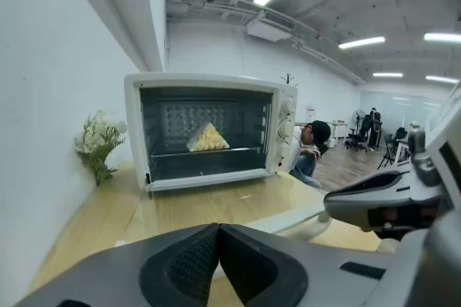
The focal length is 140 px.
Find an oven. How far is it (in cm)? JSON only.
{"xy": [203, 166], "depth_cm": 37.4}
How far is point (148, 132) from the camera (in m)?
0.307
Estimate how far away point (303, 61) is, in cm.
302.3
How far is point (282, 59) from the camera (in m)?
2.917
